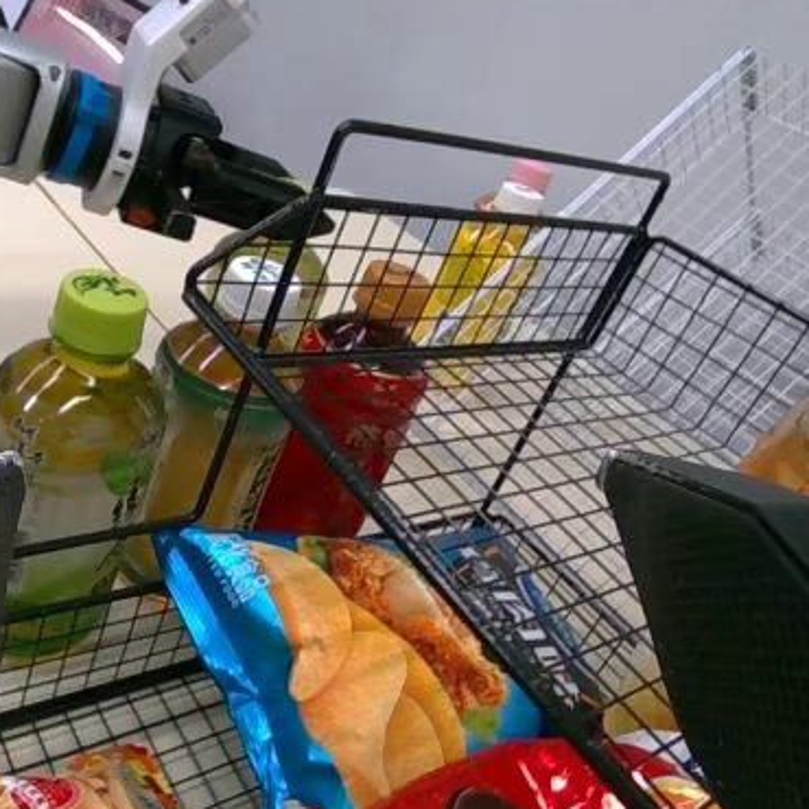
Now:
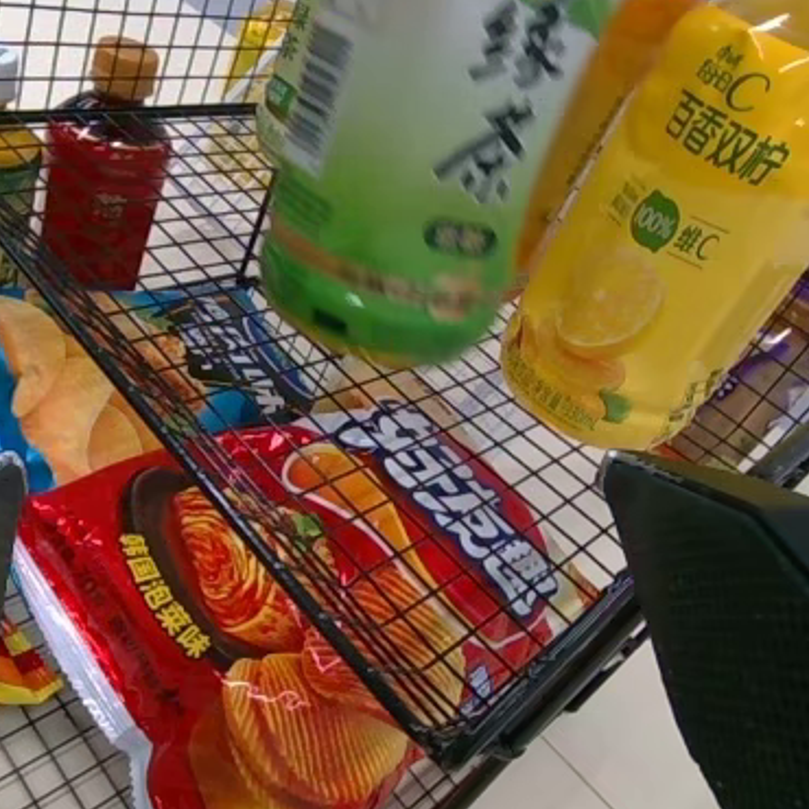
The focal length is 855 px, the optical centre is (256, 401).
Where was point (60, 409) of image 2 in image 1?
[350, 697]
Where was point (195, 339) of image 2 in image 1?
[479, 609]
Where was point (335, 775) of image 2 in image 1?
out of view
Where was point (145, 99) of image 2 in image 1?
[414, 328]
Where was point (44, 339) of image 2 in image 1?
[326, 605]
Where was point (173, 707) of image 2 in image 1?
out of view
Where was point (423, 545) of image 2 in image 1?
out of view
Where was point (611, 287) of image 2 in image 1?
out of view
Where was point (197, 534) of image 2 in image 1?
out of view
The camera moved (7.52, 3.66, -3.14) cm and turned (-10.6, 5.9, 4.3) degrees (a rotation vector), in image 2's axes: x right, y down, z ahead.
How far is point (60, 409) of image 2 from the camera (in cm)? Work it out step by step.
Match in image 1: (350, 697)
Lens distortion: small
With the camera's turn undone = (350, 697) rotated by (10.6, -5.9, -4.3) degrees = (274, 523)
Disparity in x = 274 − 60 = 214 px
Pixels from centre = 274 − 256 = 18 px
Depth = (focal length × move right − pixels from centre × move ahead) / disparity = (855 × 7.52 − 18 × (-3.14)) / 214 = (6429.6 − (-56.52)) / 214 = 6486.12 / 214 = 30.3 cm
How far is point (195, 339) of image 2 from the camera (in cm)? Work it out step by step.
Match in image 1: (479, 609)
Lens distortion: small
With the camera's turn undone = (479, 609) rotated by (10.6, -5.9, -4.3) degrees = (391, 431)
Disparity in x = 391 − 195 = 196 px
Pixels from centre = 391 − 256 = 135 px
Depth = (focal length × move right − pixels from centre × move ahead) / disparity = (855 × 7.52 − 135 × (-3.14)) / 196 = (6429.6 − (-423.9)) / 196 = 6853.5 / 196 = 35.0 cm
